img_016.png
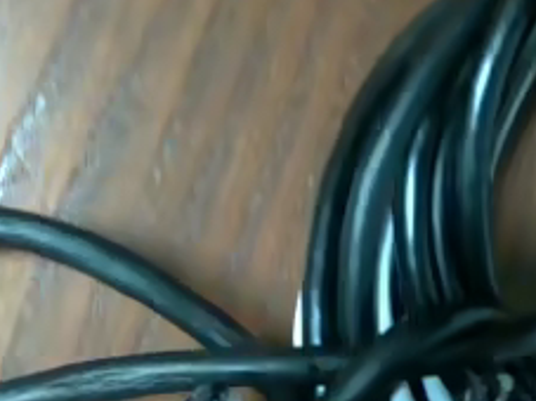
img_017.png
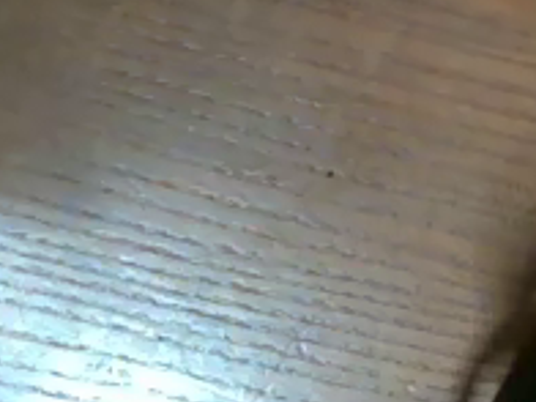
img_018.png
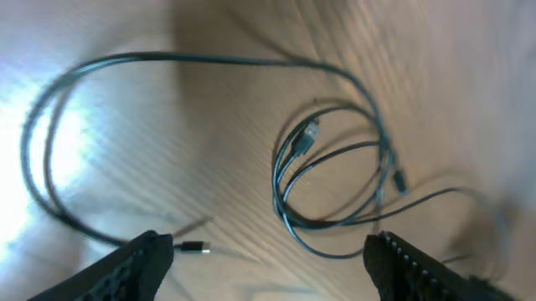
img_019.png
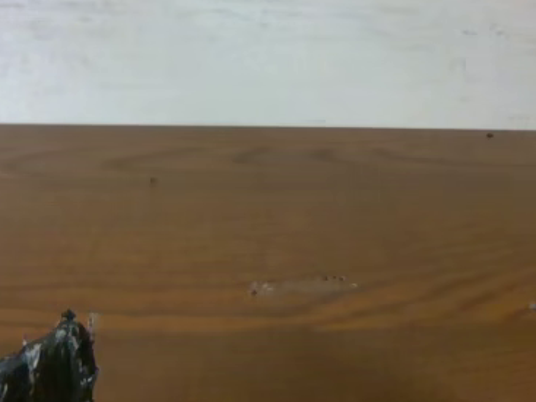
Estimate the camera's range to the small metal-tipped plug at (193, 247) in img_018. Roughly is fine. In camera coordinates, the small metal-tipped plug at (193, 247) in img_018 has a depth of 25 centimetres.
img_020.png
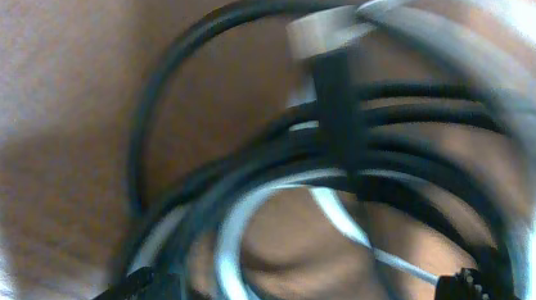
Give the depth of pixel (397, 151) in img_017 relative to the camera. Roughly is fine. The scene depth at pixel (397, 151) in img_017 is 16 centimetres.
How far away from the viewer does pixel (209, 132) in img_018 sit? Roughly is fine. The z-distance from the camera to pixel (209, 132) in img_018 is 22 centimetres.
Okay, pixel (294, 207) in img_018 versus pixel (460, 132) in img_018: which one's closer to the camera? Of pixel (294, 207) in img_018 and pixel (460, 132) in img_018, the lower depth value goes to pixel (294, 207) in img_018.
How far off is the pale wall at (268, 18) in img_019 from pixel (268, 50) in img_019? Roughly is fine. The straight-line distance between pixel (268, 50) in img_019 and the pale wall at (268, 18) in img_019 is 4 centimetres.
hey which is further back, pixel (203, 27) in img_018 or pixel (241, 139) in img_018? Checking pixel (203, 27) in img_018 against pixel (241, 139) in img_018, the farther from the camera turns out to be pixel (241, 139) in img_018.
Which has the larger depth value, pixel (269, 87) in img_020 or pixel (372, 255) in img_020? As for pixel (269, 87) in img_020 and pixel (372, 255) in img_020, the farther away is pixel (372, 255) in img_020.
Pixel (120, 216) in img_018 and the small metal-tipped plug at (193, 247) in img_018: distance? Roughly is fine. The small metal-tipped plug at (193, 247) in img_018 lies at a distance from pixel (120, 216) in img_018 of about 7 centimetres.
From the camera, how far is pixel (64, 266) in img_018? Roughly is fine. The camera is separated from pixel (64, 266) in img_018 by 21 centimetres.
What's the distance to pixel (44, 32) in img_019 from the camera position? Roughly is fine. The picture puts pixel (44, 32) in img_019 at a depth of 55 centimetres.
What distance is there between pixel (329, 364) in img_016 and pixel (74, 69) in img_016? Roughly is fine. The vector from pixel (329, 364) in img_016 to pixel (74, 69) in img_016 has a length of 6 centimetres.
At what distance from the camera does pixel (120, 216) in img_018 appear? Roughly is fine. Pixel (120, 216) in img_018 sits 21 centimetres from the camera.
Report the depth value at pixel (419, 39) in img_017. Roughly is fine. The camera is separated from pixel (419, 39) in img_017 by 15 centimetres.
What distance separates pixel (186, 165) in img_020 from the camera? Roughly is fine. Pixel (186, 165) in img_020 sits 13 centimetres from the camera.
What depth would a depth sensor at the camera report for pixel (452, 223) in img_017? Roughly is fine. The range from the camera to pixel (452, 223) in img_017 is 16 centimetres.
